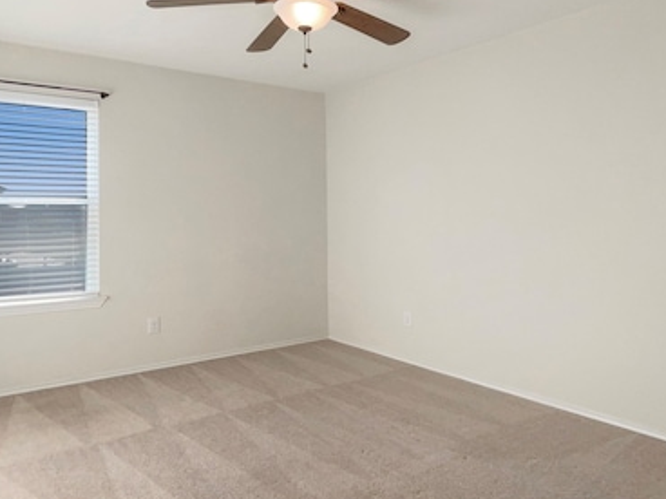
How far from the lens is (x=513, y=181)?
152 inches

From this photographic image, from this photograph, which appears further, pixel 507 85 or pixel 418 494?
pixel 507 85

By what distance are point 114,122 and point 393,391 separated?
9.37 feet

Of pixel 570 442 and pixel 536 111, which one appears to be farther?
pixel 536 111

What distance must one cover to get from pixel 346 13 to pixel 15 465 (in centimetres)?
274

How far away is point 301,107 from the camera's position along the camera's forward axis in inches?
206

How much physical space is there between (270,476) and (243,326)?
7.88 feet

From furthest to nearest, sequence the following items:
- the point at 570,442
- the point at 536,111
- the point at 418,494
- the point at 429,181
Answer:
1. the point at 429,181
2. the point at 536,111
3. the point at 570,442
4. the point at 418,494

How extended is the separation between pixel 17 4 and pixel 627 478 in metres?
4.02

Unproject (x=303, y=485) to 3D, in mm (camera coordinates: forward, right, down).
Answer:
(2436, -140, 1089)

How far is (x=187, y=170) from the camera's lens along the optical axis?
4.48 metres

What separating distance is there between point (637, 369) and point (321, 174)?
319 centimetres

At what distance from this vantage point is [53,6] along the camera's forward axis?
3132mm

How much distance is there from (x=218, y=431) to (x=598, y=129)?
9.34 feet

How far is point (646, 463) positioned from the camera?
9.02 feet

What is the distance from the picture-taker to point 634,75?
3.25 m

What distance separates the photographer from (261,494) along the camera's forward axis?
234 centimetres

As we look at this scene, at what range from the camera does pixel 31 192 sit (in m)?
3.79

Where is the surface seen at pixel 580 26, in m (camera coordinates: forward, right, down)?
(3.48, 1.45, -1.31)

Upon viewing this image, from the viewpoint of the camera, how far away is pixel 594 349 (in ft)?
11.2

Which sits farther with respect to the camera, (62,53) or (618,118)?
(62,53)

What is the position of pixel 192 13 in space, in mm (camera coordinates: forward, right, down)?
(3267, -822, -1356)

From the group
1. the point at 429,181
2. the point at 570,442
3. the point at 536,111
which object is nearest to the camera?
the point at 570,442
